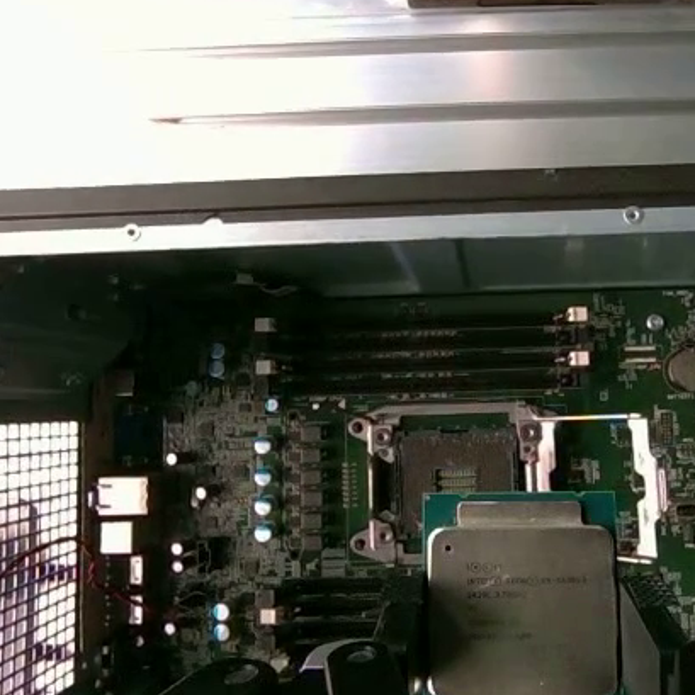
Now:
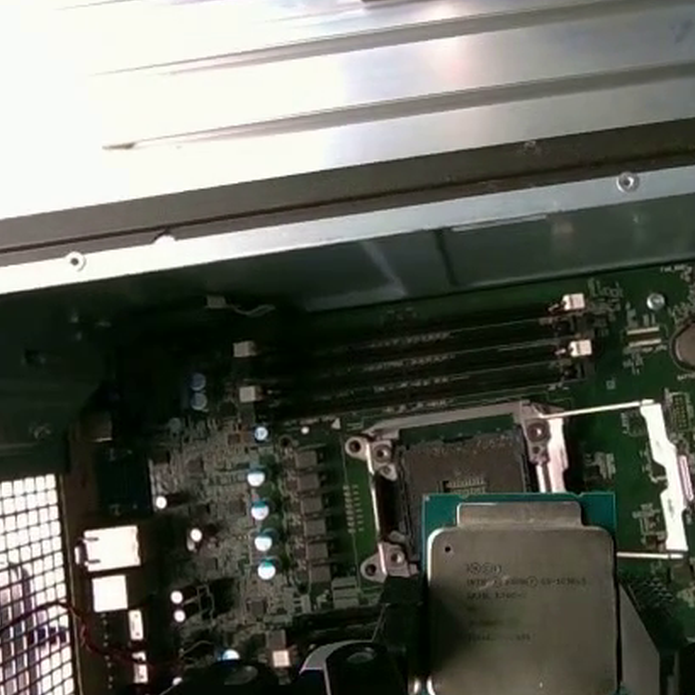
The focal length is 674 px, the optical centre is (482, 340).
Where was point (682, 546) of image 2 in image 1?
[652, 554]
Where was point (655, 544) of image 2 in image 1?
[629, 550]
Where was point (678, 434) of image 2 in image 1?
[662, 449]
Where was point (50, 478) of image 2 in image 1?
[73, 424]
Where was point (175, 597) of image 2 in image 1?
[175, 548]
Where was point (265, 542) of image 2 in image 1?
[264, 507]
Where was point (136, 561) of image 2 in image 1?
[143, 511]
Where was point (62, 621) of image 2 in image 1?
[70, 557]
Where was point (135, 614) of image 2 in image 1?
[136, 559]
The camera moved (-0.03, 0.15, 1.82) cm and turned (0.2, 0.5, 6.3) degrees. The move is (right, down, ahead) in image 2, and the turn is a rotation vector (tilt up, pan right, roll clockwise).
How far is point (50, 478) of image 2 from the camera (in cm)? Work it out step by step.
Match in image 1: (73, 424)
Lens distortion: small
Without the rotation = (73, 424) rotated by (-0.2, -0.5, -6.3) degrees = (77, 472)
Parallax in x = 77 − 50 = 27 px
Pixels from centre = 77 − 482 = -405 px
Depth = (focal length × move right − pixels from centre × move ahead) / parallax = (674 × (-0.03) − (-405) × 1.82) / 27 = (-20.22 − (-737.1)) / 27 = 716.88 / 27 = 26.6 cm
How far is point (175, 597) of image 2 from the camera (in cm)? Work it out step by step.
Match in image 1: (175, 548)
Lens distortion: small
Without the rotation = (175, 548) rotated by (-0.2, -0.5, -6.3) degrees = (192, 584)
Parallax in x = 192 − 175 = 17 px
Pixels from centre = 192 − 482 = -290 px
Depth = (focal length × move right − pixels from centre × move ahead) / parallax = (674 × (-0.03) − (-290) × 1.82) / 17 = (-20.22 − (-527.8)) / 17 = 507.58 / 17 = 29.9 cm
